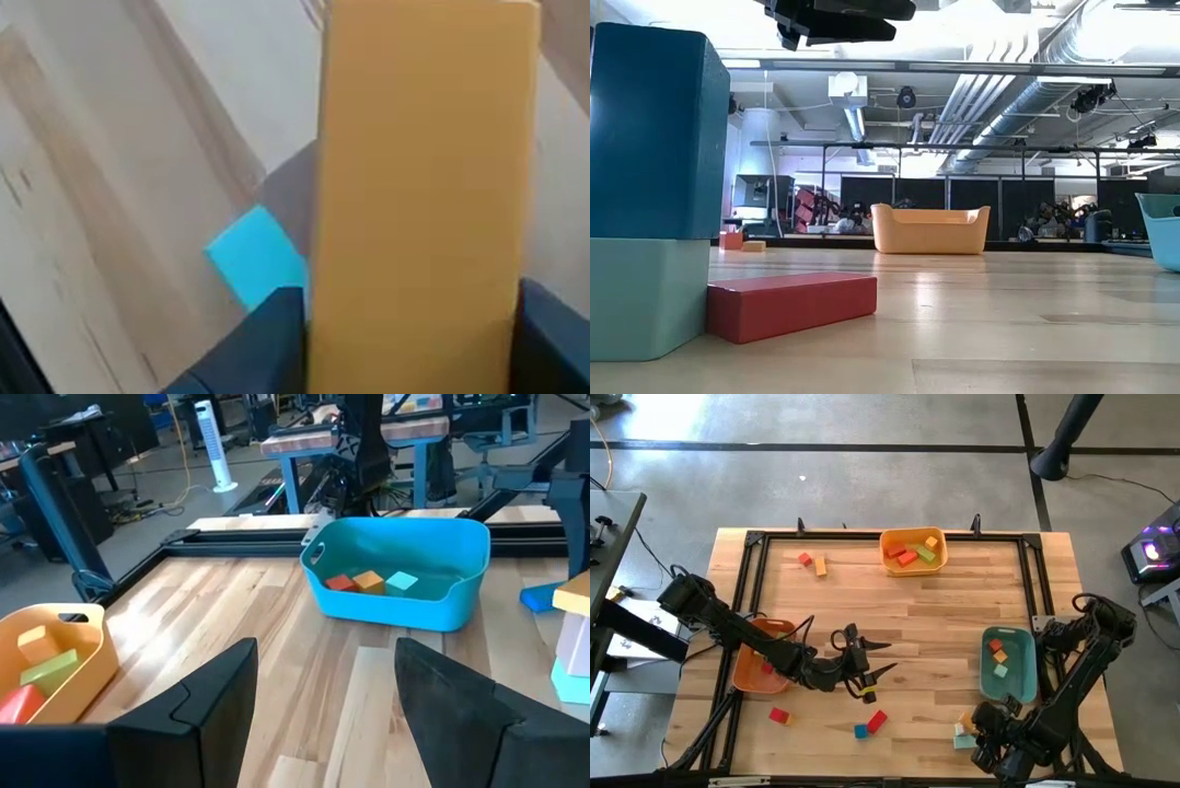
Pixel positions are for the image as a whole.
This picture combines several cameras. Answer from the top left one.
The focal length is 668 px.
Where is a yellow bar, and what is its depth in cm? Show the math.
Pixel: (425, 208)
Opposite edges: (318, 201), (526, 217)
Size in pixels = √((526 − 318)² + (217 − 201)²) = 209 px
True size ≈ 2.9 cm
Depth = focal length × true size ÷ size in pixels = 668 × 2.9 ÷ 209 = 9.3 cm
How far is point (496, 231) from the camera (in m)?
0.093
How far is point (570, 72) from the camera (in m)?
0.195
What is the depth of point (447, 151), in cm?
9.2
